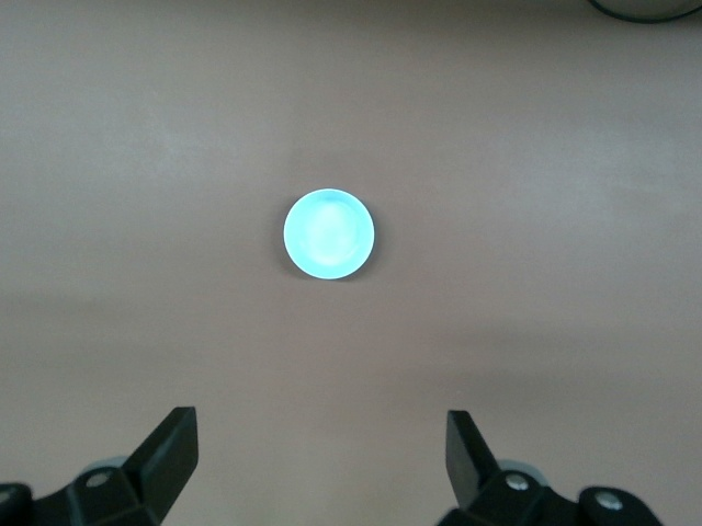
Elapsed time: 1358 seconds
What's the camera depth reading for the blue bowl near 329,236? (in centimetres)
The camera is 59.3 cm from the blue bowl near 329,236.
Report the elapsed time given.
The elapsed time is 1358 seconds.
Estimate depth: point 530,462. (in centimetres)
Roughly 64.5 cm.
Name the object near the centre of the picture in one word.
Bowl
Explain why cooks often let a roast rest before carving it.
Resting lets the juices settle back through the meat, so less of them run out when it is cut.
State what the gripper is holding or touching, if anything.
The gripper isn't holding or touching anything.
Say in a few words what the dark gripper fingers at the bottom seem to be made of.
Black plastic or metal
